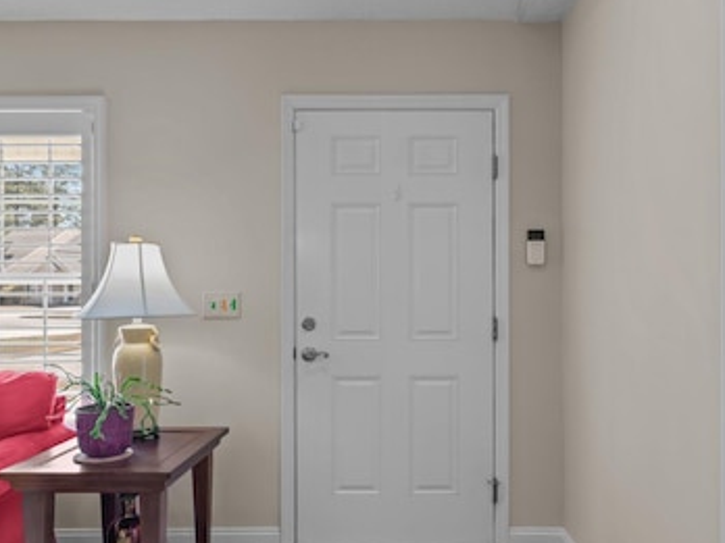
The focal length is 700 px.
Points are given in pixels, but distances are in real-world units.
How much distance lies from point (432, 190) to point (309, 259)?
656 millimetres

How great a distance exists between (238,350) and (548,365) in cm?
145

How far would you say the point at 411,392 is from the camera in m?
3.23

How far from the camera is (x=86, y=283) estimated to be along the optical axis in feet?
10.8

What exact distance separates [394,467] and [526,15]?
216 cm

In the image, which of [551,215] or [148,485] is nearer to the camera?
[148,485]

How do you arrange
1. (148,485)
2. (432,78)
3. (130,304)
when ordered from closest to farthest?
(148,485) < (130,304) < (432,78)

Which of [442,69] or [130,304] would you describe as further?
[442,69]

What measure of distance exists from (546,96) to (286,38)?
1245 mm

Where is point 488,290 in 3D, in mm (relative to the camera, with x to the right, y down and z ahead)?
(593, 89, 3226)

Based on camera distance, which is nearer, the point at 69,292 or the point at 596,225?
the point at 596,225

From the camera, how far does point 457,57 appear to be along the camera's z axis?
10.7 ft

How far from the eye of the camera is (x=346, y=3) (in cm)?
315

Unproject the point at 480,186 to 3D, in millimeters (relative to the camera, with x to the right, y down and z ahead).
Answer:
(554, -396, 3243)

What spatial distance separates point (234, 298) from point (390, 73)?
127 centimetres

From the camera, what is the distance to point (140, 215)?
3302mm

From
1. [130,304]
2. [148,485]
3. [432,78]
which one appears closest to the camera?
[148,485]

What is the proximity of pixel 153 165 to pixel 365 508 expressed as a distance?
1.88 meters

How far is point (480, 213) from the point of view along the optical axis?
3.24 metres

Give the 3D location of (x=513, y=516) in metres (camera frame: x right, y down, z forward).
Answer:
(0.70, 1.14, 3.16)

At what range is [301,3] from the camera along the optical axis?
316 centimetres

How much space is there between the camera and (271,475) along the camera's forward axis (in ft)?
10.6

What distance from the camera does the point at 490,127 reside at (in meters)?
3.25
